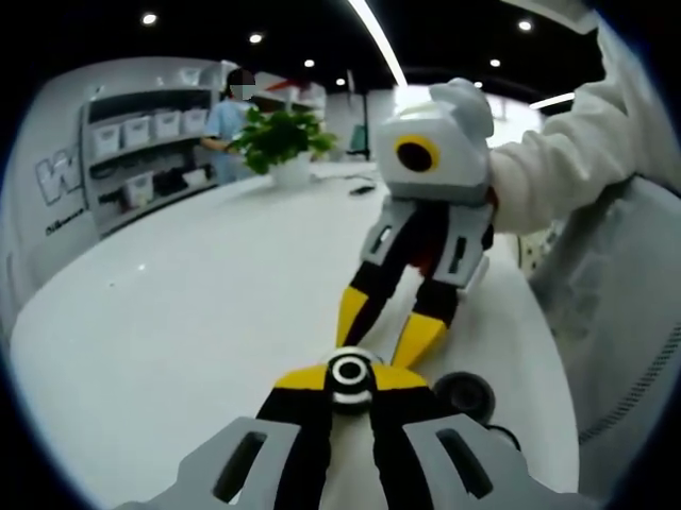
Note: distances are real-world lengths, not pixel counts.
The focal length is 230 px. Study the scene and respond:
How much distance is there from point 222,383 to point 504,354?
0.213 meters

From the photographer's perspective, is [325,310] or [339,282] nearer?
[325,310]

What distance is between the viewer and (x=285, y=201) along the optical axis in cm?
57.8

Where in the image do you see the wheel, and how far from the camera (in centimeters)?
(350,374), 12.2 centimeters

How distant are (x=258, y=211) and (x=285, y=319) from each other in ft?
1.291

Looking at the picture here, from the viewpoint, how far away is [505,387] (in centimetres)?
11.1

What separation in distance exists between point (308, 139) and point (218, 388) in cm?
71.1

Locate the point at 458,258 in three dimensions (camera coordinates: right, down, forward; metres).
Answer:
(0.069, -0.002, 0.128)

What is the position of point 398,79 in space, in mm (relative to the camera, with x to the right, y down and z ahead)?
(1102, -3811, 3505)

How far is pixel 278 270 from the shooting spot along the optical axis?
0.262 meters

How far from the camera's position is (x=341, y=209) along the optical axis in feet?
1.560

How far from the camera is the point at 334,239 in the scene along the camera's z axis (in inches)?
13.18

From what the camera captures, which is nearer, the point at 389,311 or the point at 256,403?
the point at 256,403

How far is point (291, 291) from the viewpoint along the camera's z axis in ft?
0.738

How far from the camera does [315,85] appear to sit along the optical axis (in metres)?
3.498

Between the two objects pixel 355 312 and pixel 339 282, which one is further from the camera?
pixel 339 282

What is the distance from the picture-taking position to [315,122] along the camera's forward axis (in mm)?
654
